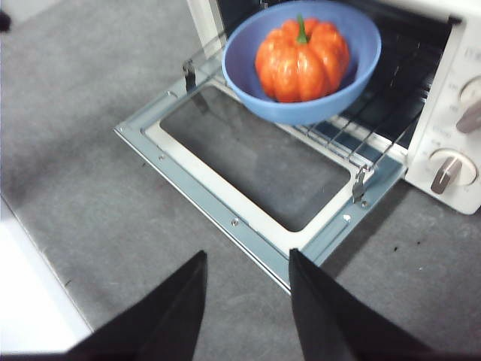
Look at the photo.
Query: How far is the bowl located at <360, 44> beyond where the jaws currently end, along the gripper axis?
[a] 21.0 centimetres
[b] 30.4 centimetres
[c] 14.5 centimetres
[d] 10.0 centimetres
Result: [a]
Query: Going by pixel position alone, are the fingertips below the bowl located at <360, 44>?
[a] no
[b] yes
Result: [b]
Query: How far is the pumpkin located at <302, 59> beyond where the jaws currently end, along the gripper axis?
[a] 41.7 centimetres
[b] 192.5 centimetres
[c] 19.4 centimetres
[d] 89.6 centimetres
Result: [c]
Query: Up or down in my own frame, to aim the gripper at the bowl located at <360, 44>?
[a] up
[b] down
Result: [a]
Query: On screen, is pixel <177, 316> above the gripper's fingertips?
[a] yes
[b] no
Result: [b]
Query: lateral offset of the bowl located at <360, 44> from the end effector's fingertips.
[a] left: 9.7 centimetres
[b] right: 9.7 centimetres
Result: [b]
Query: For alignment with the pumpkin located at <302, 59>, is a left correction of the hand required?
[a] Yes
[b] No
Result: [b]
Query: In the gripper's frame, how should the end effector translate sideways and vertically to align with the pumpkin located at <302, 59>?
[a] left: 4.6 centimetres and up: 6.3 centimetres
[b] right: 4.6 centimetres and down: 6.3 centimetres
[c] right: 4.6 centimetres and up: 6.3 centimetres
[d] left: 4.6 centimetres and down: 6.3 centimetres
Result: [c]
